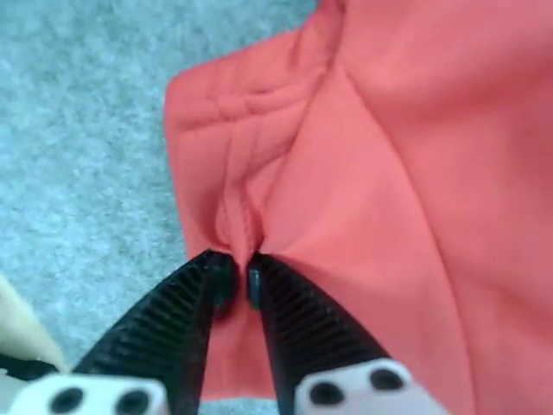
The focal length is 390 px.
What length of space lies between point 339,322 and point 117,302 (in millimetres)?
84

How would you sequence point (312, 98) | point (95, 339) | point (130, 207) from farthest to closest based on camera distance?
1. point (95, 339)
2. point (130, 207)
3. point (312, 98)

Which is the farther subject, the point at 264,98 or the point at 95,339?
the point at 95,339

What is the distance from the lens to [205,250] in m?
0.12

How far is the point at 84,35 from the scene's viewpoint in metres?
0.09

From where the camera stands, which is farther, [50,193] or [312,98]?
[50,193]

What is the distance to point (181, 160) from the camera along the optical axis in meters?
0.10

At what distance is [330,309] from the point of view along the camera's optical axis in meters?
0.10

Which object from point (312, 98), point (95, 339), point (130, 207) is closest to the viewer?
point (312, 98)

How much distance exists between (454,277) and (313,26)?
0.252 ft

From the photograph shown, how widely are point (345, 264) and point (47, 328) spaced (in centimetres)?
12.0

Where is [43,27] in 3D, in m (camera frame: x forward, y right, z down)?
(0.090, -0.052, -0.040)

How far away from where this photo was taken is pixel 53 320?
0.492ft

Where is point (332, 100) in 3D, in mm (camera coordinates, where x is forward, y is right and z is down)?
(88, 14, -23)

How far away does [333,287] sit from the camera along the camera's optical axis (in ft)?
0.38

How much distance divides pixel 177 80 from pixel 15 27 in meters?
0.04

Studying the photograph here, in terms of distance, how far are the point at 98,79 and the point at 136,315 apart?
57mm

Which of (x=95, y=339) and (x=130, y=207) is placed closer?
(x=130, y=207)

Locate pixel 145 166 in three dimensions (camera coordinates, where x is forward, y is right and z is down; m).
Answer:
(0.107, -0.034, -0.010)

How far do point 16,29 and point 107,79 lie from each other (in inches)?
0.90

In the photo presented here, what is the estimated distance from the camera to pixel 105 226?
12.1 centimetres

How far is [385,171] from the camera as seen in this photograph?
96 mm

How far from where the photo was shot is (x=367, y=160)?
3.75 inches
